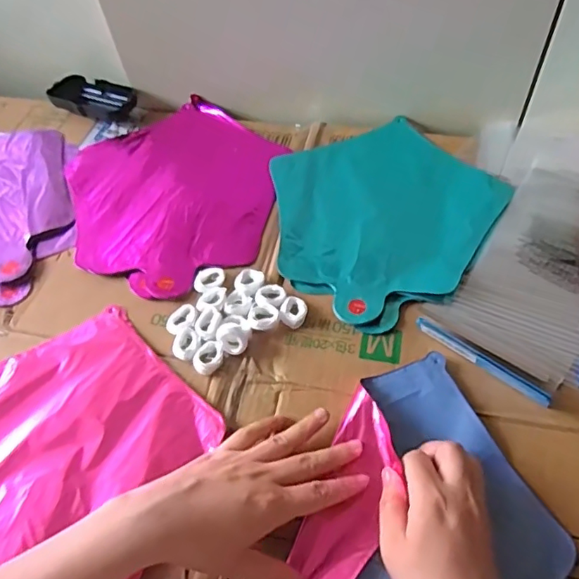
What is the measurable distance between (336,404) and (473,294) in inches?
6.17

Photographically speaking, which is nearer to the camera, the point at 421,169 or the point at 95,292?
the point at 95,292

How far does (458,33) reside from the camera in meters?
0.542

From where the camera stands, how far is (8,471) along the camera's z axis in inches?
16.37

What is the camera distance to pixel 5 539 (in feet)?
1.271

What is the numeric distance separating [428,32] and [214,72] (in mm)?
251

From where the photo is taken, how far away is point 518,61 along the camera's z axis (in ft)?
1.816

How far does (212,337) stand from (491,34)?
409 millimetres

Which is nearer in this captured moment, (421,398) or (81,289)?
(421,398)

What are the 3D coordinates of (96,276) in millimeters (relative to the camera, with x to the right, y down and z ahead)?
(-185, -12, 518)

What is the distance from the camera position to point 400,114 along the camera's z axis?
62.7cm

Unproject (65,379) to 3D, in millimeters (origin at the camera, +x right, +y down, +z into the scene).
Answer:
(-187, 75, 456)

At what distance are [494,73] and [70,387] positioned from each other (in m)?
0.520

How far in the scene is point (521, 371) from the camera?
1.394 ft

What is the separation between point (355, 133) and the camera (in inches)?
24.62

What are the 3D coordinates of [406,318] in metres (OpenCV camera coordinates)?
(0.101, 0.025, 0.466)

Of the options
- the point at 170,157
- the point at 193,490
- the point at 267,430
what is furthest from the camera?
the point at 170,157

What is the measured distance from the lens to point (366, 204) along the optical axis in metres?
0.545

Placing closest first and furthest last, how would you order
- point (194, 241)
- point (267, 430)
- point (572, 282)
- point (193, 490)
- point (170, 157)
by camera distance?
point (193, 490) → point (267, 430) → point (572, 282) → point (194, 241) → point (170, 157)

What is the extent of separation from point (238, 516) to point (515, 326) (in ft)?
0.897

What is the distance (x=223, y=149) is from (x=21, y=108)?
0.287 meters

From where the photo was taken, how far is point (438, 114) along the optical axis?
61.2cm

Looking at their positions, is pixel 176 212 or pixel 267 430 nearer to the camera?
pixel 267 430
